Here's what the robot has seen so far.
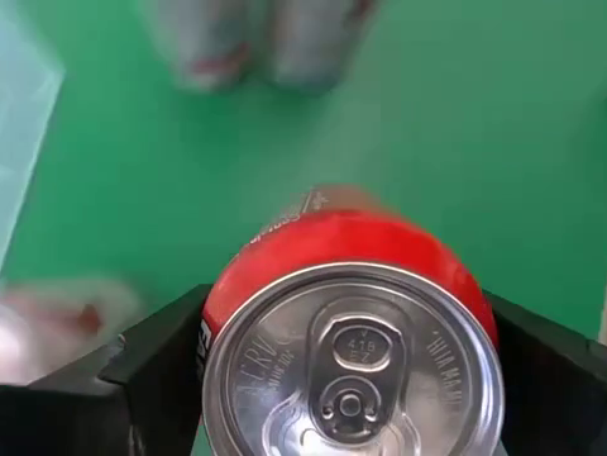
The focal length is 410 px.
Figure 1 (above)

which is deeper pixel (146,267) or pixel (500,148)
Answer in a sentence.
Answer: The more distant is pixel (500,148).
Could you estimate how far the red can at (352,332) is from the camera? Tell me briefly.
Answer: Roughly 7.4 cm from the viewpoint.
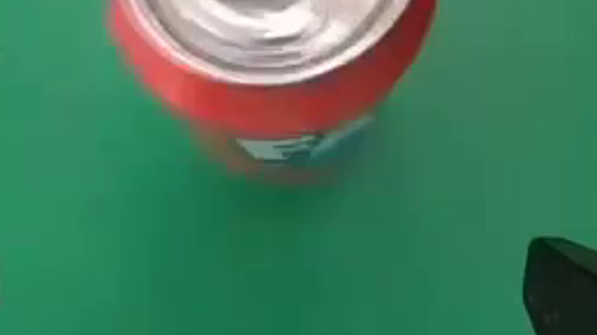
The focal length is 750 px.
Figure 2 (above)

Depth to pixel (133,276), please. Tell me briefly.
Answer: Somewhere near 24.5 cm.
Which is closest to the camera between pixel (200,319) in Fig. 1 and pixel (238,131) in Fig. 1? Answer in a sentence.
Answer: Pixel (200,319) in Fig. 1 is the nearer one.
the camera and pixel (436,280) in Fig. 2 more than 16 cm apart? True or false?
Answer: true
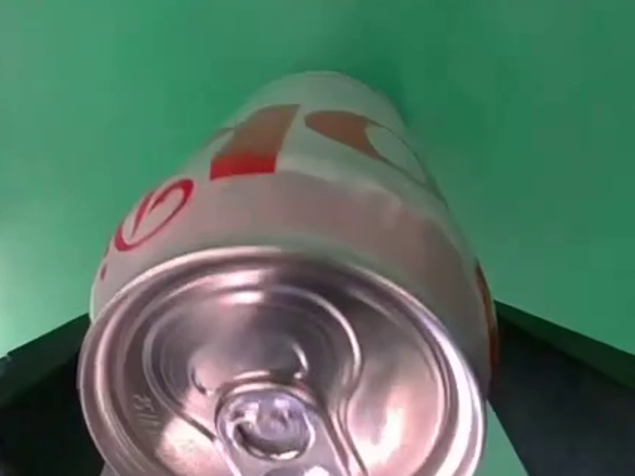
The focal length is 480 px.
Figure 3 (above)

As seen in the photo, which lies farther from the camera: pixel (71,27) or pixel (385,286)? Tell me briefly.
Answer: Probably pixel (71,27).
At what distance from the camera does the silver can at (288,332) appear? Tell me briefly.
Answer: Approximately 7.0 cm.
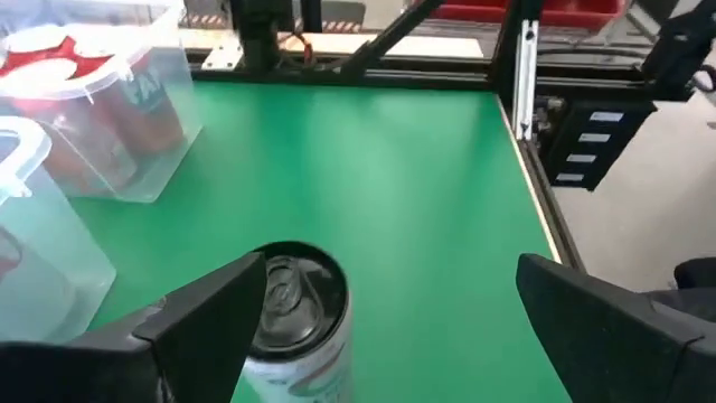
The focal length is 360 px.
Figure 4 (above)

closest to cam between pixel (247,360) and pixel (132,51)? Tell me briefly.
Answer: Pixel (247,360), by the look of it.
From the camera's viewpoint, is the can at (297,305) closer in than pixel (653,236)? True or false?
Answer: true
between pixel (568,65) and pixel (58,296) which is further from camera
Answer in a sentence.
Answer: Pixel (568,65) is the more distant one.
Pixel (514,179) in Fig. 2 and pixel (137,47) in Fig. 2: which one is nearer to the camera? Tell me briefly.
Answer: Looks like pixel (137,47) in Fig. 2.
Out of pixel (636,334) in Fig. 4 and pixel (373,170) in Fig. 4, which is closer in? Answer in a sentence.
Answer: The closer one is pixel (636,334) in Fig. 4.
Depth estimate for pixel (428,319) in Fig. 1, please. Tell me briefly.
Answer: Estimated at 7.3 cm.
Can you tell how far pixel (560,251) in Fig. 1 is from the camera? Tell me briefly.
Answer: Roughly 30.0 cm.
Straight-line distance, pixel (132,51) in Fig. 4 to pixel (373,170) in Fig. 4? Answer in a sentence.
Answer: That's roughly 26.2 cm.
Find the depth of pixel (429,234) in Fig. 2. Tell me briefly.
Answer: Roughly 25.0 cm.
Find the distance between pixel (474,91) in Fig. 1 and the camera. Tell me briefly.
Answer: About 29.8 cm from the camera.
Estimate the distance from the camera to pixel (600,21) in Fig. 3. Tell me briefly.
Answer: 15.6 cm.
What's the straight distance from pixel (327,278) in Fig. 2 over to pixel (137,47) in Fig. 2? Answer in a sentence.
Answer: The distance is about 13.3 cm.
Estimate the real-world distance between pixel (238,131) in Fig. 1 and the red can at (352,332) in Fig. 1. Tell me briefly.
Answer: Looks like 21.8 cm.
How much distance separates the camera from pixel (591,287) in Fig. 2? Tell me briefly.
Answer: Close to 9.8 cm.
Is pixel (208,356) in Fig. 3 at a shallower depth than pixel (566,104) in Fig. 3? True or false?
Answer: true
